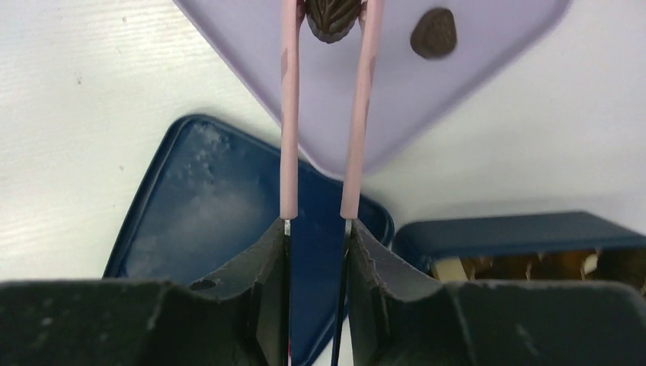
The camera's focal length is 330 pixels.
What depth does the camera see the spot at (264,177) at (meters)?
0.25 m
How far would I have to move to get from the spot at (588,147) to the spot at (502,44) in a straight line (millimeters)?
115 mm
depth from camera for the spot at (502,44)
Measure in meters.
0.24 m
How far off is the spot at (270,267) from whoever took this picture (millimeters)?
86 mm
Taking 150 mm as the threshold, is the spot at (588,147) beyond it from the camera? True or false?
true
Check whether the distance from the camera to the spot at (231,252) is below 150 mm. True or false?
false
